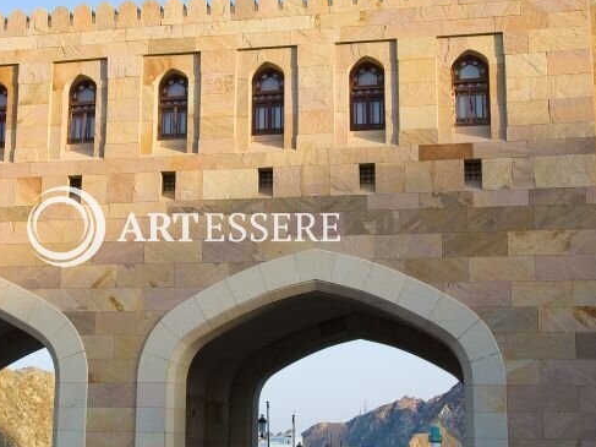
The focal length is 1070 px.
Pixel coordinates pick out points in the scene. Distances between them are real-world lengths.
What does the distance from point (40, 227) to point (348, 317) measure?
1073 cm

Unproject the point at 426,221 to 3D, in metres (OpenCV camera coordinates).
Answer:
(2.80, -0.05, 23.91)

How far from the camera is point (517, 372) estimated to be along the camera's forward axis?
900 inches

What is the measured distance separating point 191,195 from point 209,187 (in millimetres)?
464

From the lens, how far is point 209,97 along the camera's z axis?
2539cm

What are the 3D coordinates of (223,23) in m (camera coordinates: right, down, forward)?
(-1.81, -4.84, 25.85)

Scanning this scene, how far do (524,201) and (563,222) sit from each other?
921 mm

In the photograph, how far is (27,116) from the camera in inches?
1022

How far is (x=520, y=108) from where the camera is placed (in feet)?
80.0

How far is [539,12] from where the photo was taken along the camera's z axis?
2492 centimetres

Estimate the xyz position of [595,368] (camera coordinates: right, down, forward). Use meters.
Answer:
(6.09, 2.98, 22.77)

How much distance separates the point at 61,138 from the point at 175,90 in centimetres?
305

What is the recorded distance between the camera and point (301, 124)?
2493 cm

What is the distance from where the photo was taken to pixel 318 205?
2438 centimetres

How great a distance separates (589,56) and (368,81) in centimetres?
487

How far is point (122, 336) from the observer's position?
950 inches

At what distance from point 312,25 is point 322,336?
1085cm

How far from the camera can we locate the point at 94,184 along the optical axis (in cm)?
2519
